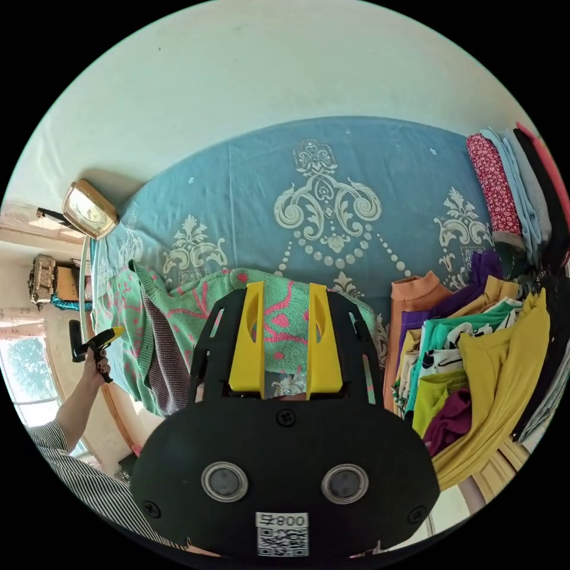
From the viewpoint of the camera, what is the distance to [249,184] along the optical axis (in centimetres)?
37.6

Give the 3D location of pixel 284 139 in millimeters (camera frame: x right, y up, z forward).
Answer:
(-10, 427, 360)

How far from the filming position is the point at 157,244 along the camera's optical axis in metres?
0.448

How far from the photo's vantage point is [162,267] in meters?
0.438

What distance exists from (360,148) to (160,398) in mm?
945

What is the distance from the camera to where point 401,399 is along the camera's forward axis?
22.0 cm

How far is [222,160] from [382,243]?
1.646 ft

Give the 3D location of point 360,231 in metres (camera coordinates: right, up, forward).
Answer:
(0.156, 0.122, 0.323)

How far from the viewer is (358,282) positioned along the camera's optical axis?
12.64 inches

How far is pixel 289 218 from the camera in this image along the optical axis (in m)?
0.355

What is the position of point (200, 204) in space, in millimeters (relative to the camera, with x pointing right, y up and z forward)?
(-251, 245, 408)

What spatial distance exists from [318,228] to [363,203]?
0.120 m

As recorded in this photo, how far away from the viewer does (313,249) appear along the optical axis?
1.125 ft

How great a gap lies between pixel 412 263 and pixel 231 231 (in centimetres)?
42.7

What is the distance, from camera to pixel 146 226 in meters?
0.465

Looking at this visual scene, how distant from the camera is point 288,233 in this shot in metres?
0.355

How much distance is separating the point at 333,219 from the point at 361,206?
0.074 metres

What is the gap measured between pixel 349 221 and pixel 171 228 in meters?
0.517
